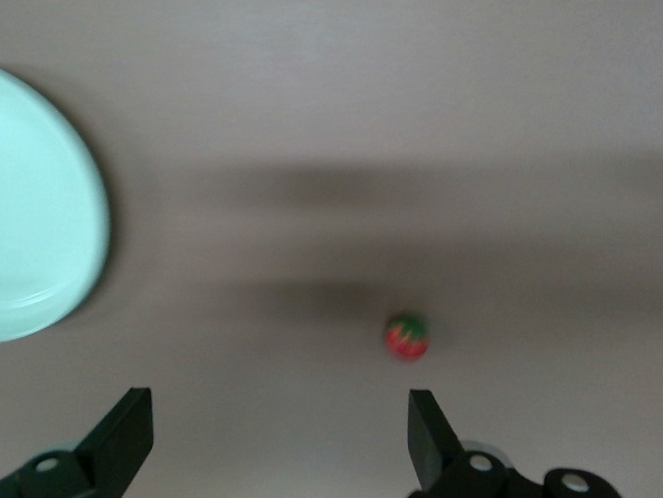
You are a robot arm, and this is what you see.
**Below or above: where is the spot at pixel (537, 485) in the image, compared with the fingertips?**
below

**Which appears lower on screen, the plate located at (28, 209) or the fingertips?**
the fingertips

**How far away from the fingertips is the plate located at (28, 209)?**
approximately 24.8 centimetres

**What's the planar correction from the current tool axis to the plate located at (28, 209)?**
18.8 centimetres left and 6.7 centimetres up

